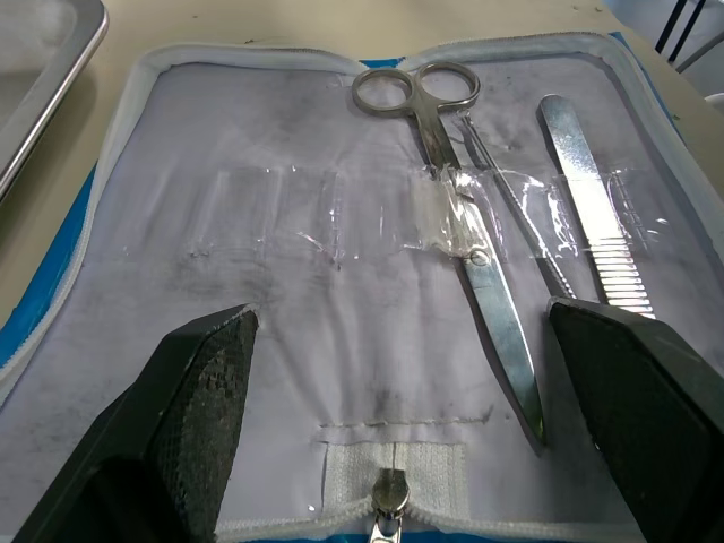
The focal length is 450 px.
the surface at (311,466) camera range (cm) = 8.7
Distance (the surface at (25,310), the surface at (708,319)) (cm) = 16.1
range to the surface at (615,192) (cm) = 12.0
the surface at (490,457) depth (cm) = 8.6
the surface at (708,319) vs the surface at (35,205) farther = surface at (35,205)
depth of the surface at (25,310) (cm) = 10.9
true distance the surface at (615,192) to the surface at (490,457) (cm) = 8.0
